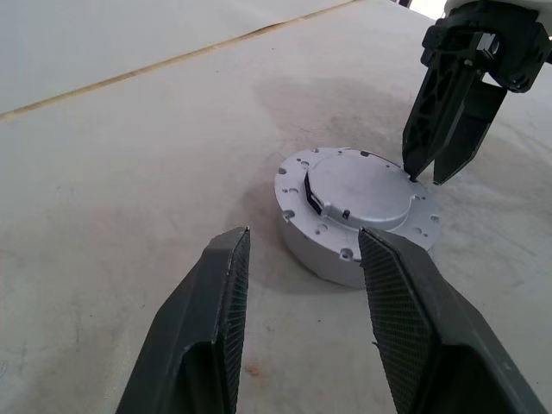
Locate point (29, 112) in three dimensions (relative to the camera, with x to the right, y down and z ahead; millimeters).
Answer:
(-180, -73, 245)

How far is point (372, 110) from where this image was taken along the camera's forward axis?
0.331m

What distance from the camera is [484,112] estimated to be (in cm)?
21.3

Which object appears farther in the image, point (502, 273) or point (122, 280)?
point (502, 273)

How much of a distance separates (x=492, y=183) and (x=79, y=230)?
31.4 cm

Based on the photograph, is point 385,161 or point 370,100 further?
point 370,100

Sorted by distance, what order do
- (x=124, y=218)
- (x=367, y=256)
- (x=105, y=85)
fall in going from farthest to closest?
(x=105, y=85), (x=124, y=218), (x=367, y=256)

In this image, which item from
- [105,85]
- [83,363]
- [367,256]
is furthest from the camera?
[105,85]

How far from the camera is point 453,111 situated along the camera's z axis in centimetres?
19.2

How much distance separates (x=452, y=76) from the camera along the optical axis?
0.621ft

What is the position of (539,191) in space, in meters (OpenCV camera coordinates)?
(0.230, -0.019, 0.293)

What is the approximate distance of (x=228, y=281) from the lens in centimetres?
7.1

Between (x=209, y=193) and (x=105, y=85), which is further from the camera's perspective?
(x=105, y=85)

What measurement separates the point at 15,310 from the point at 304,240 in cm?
14.0

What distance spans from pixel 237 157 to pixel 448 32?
154mm

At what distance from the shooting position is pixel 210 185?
23.0cm

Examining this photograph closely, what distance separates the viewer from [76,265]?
0.175 meters

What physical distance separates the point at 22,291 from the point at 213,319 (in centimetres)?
14.9

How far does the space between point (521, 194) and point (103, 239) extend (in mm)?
320

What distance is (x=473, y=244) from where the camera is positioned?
0.235 m

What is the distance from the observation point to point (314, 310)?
7.09 inches

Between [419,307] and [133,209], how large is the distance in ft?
0.601

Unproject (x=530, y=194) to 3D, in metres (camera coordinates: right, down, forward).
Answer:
(0.217, -0.016, 0.287)
